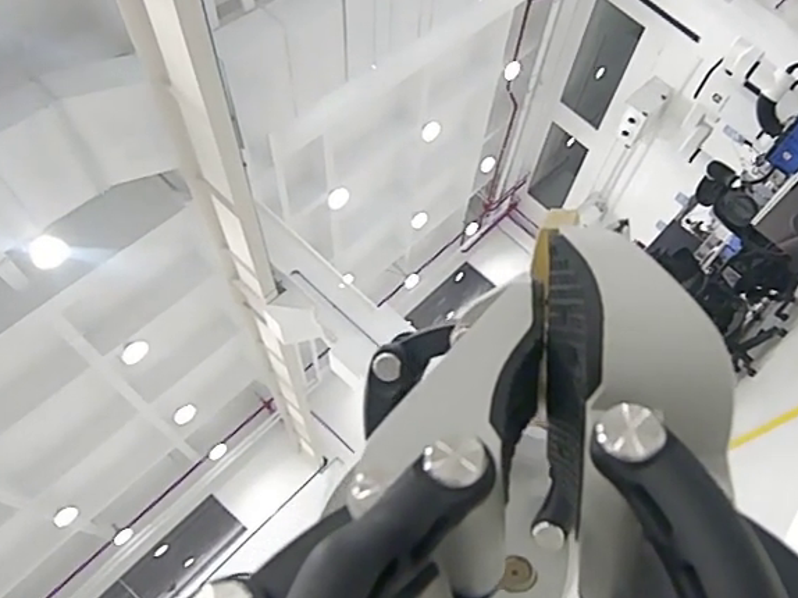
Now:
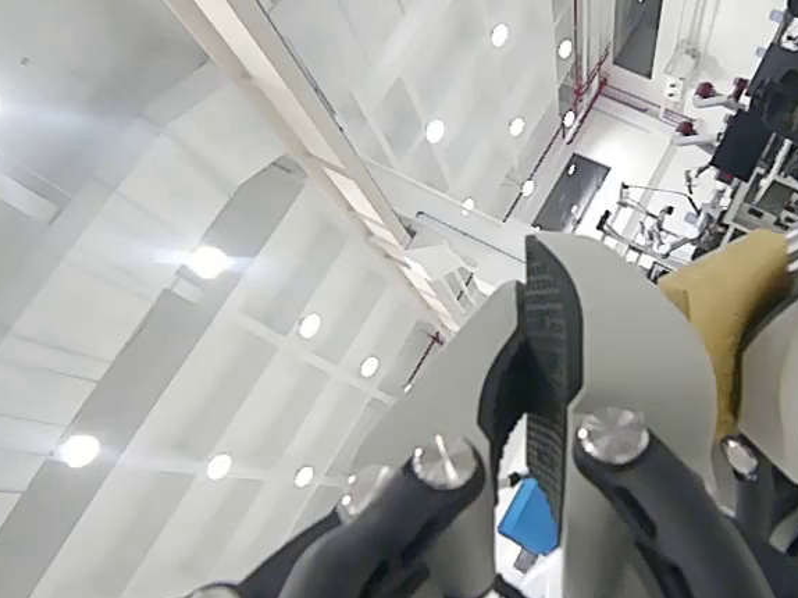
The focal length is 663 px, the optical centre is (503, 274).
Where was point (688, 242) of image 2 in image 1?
hidden
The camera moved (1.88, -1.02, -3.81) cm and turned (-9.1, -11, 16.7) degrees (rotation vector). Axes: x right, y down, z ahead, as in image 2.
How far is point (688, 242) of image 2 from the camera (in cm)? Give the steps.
Match in image 1: hidden, so can't triangulate
Depth ~ 601.7 cm
